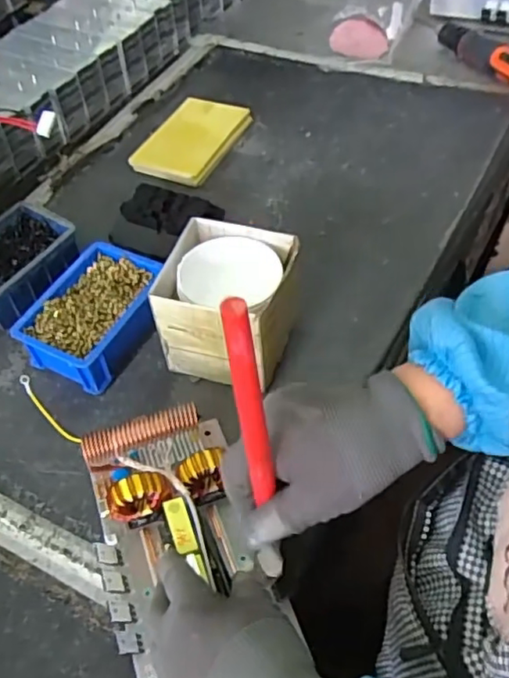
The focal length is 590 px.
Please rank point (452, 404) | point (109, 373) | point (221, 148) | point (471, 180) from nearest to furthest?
1. point (452, 404)
2. point (109, 373)
3. point (471, 180)
4. point (221, 148)

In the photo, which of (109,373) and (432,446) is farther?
(109,373)

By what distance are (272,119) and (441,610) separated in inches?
28.77

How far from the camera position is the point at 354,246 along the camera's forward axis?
699 millimetres

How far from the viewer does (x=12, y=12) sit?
3.973 feet

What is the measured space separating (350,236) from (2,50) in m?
0.62

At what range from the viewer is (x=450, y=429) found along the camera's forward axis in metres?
0.34

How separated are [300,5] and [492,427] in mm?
1022

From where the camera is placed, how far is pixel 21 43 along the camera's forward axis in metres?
0.93

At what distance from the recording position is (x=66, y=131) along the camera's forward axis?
0.87 m

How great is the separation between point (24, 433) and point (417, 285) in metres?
0.44

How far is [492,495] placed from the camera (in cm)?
35.1

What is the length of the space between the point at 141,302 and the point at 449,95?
578 millimetres

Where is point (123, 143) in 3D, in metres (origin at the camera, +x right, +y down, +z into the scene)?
(-0.192, -0.282, 0.868)

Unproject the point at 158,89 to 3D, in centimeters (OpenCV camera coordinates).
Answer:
(-15.5, -39.5, 96.3)

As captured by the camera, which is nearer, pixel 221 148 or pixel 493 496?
pixel 493 496

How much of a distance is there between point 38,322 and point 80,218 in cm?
22.3

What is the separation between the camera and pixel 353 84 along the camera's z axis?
91.4 cm

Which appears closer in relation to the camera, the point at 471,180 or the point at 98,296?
the point at 98,296

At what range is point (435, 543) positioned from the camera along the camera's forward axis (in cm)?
36.6

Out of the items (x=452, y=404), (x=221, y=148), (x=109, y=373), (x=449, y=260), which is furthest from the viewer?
(x=221, y=148)

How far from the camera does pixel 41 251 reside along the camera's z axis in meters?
0.65

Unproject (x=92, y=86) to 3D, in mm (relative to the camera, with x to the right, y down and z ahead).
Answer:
(-242, -374, 895)
